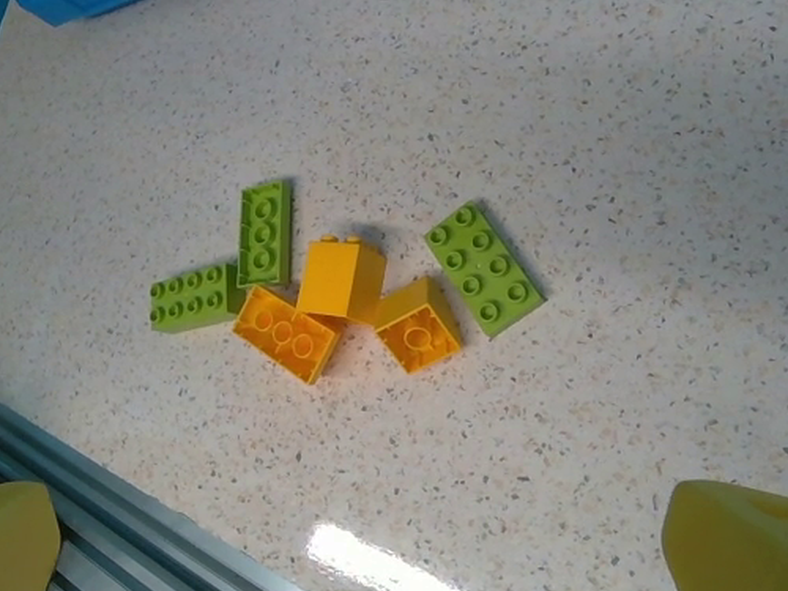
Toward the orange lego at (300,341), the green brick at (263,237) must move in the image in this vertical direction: down.
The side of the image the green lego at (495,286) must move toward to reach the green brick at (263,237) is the left.
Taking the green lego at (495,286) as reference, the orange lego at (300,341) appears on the left side in the photo.
